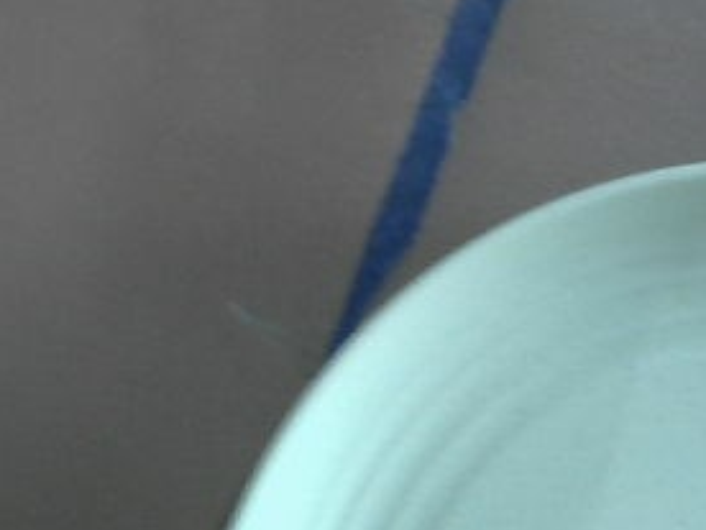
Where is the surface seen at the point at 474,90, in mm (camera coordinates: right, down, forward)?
(28, -40, 270)

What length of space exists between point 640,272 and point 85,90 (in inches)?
5.20

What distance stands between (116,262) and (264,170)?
0.040 meters

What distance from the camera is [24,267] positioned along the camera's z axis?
10.73 inches

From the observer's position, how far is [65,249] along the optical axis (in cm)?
27.2

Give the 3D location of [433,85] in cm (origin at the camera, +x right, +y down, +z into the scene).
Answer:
(1.9, -4.1, 27.0)

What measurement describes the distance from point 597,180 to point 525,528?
0.258 ft

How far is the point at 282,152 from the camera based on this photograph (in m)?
0.271

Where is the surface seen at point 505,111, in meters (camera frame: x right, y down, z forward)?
(0.035, -0.035, 0.269)

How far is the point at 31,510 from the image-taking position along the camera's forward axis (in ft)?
0.886

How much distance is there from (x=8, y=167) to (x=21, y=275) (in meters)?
0.025

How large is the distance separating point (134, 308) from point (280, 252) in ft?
0.117

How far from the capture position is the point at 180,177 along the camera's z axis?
272mm

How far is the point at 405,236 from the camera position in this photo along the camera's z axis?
0.269m

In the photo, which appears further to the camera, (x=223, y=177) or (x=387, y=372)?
(x=223, y=177)

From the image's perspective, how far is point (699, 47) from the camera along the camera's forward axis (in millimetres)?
268

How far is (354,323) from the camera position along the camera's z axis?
26.9 centimetres

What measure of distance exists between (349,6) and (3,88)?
8.3 cm

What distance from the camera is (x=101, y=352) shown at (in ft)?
0.889

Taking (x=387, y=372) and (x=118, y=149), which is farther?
(x=118, y=149)
